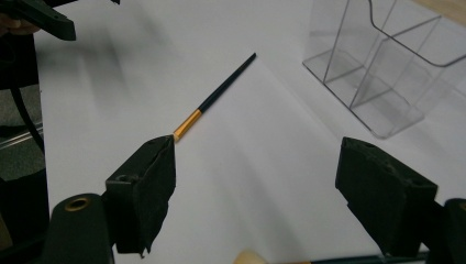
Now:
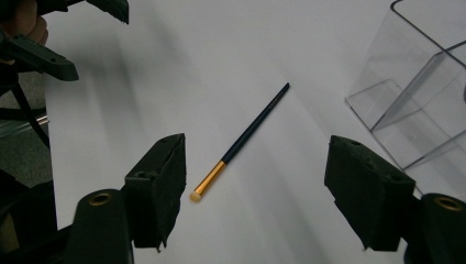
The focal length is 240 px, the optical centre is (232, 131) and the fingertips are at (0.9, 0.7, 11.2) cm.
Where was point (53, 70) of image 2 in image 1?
[55, 28]
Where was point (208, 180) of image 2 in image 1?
[185, 126]
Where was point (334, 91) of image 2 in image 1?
[293, 57]
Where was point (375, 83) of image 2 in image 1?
[325, 50]
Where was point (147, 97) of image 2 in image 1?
[134, 71]
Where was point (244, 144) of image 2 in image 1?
[218, 97]
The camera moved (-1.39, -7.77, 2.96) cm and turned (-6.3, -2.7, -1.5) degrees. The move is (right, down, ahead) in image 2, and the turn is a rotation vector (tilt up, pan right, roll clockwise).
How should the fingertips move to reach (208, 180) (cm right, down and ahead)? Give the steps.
In image 1: (185, 126)
Lens distortion: small
With the camera's turn undone = (185, 126) rotated by (6.3, 2.7, 1.5) degrees = (197, 98)
Disparity in y = 98 - 180 = -82 px
Pixels from centre = 98 - 131 = -33 px
Depth = (focal length * move down - pixels from centre * move ahead) / disparity = (240 * (-7.77) - (-33) * 2.96) / (-82) = (-1864.8 - (-97.68)) / (-82) = -1767.12 / (-82) = 21.6 cm
Right of the camera = (x - centre x) * depth / focal length = (208 - 232) * 21.6 / 240 = -2.2 cm
Down from the camera = (y - centre y) * depth / focal length = (180 - 131) * 21.6 / 240 = 4.4 cm
From the fingertips = (right, down, depth) - fingertips = (-2.2, 4.4, 21.6) - (0.9, 0.7, 11.2) = (-3.1, 3.7, 10.4) cm
If I closed now, would that point be between the fingertips? no
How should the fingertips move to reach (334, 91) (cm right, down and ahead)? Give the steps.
In image 1: (293, 57)
Lens distortion: small
With the camera's turn undone = (293, 57) rotated by (6.3, 2.7, 1.5) degrees = (310, 28)
Disparity in y = 28 - 91 = -63 px
Pixels from centre = 28 - 131 = -103 px
Depth = (focal length * move down - pixels from centre * move ahead) / disparity = (240 * (-7.77) - (-103) * 2.96) / (-63) = (-1864.8 - (-304.88)) / (-63) = -1559.92 / (-63) = 24.8 cm
Right of the camera = (x - centre x) * depth / focal length = (334 - 232) * 24.8 / 240 = 10.5 cm
Down from the camera = (y - centre y) * depth / focal length = (91 - 131) * 24.8 / 240 = -4.1 cm
From the fingertips = (right, down, depth) - fingertips = (10.5, -4.1, 24.8) - (0.9, 0.7, 11.2) = (9.6, -4.8, 13.6) cm
If I closed now, would that point be between the fingertips? no
